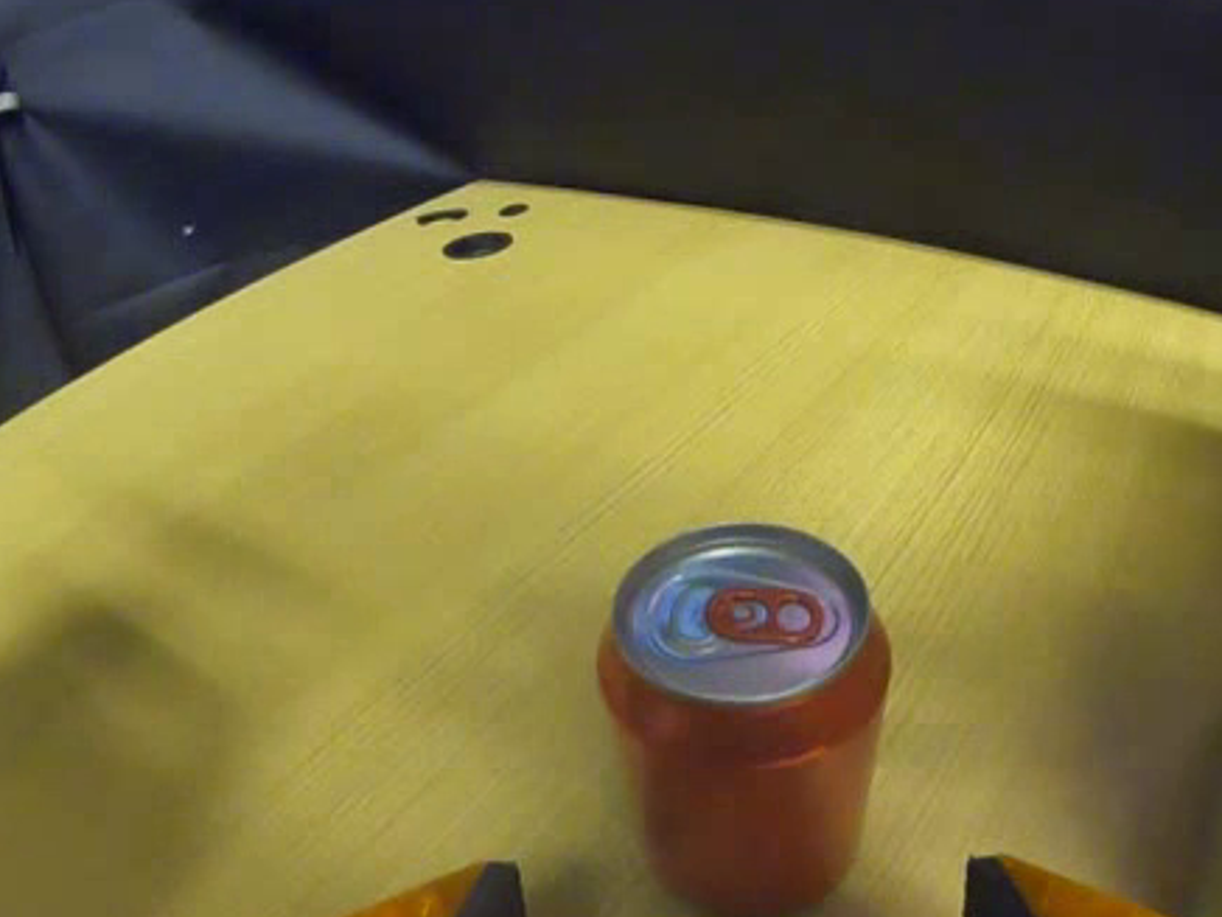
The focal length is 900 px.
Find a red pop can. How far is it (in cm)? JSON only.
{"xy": [744, 722], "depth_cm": 16.2}
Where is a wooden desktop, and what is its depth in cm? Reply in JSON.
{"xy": [203, 590], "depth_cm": 33.6}
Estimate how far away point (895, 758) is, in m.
0.268
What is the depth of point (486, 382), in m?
0.461
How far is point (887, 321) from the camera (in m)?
0.494
